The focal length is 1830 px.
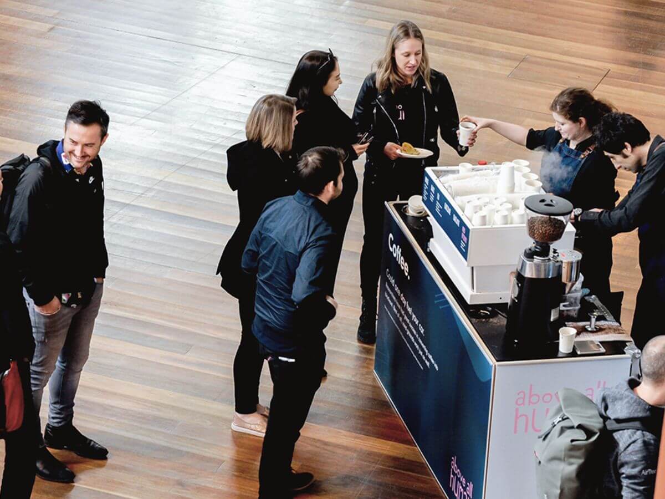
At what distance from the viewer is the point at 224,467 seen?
327 inches

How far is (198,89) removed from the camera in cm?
1578

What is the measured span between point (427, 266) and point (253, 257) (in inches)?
36.9

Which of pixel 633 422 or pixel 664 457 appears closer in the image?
pixel 664 457

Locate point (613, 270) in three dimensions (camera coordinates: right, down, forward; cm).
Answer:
(182, 14, 1183)

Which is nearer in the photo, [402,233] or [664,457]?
[664,457]

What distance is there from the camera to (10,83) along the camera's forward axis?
15.4 meters

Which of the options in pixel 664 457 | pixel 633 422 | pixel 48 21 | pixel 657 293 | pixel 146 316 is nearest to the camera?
pixel 664 457

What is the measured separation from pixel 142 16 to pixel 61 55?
223cm

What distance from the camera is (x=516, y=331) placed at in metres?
7.01

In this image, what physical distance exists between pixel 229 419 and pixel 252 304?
3.23ft

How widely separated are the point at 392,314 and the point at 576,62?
927cm

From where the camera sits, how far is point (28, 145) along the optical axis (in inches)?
530

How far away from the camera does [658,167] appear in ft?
25.5

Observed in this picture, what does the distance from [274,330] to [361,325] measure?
2.82 m

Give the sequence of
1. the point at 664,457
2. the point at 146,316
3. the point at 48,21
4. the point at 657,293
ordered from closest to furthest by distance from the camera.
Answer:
1. the point at 664,457
2. the point at 657,293
3. the point at 146,316
4. the point at 48,21

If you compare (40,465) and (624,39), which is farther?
(624,39)

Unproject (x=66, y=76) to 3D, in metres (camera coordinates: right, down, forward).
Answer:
(-2.29, -1.48, 15.71)

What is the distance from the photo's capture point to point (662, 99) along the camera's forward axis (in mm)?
16622

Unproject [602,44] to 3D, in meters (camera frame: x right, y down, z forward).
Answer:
(2.78, -2.12, 18.89)

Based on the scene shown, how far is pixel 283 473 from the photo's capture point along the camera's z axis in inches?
301

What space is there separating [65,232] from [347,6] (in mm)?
13026

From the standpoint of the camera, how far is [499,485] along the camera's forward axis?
7.28m
